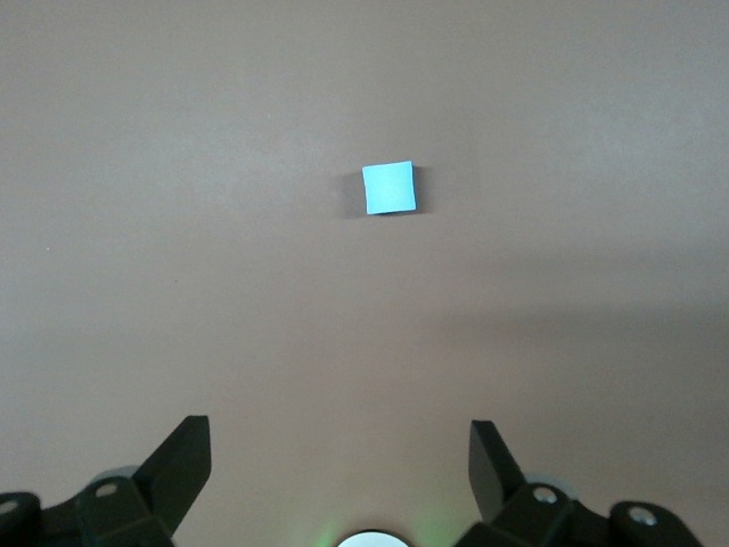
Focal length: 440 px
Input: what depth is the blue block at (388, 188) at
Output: 54.4 centimetres
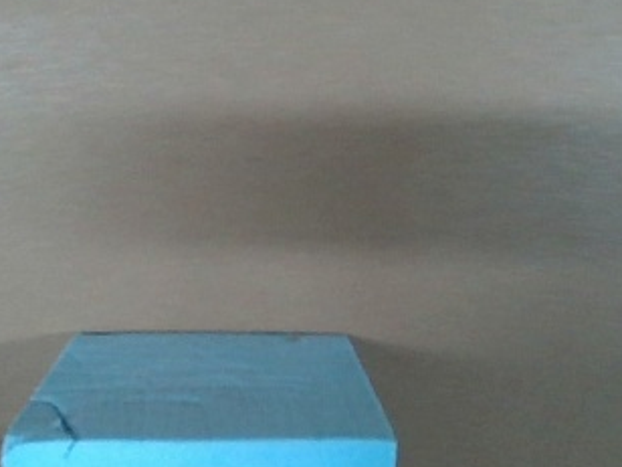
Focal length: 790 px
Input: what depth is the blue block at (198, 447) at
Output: 12.0 centimetres
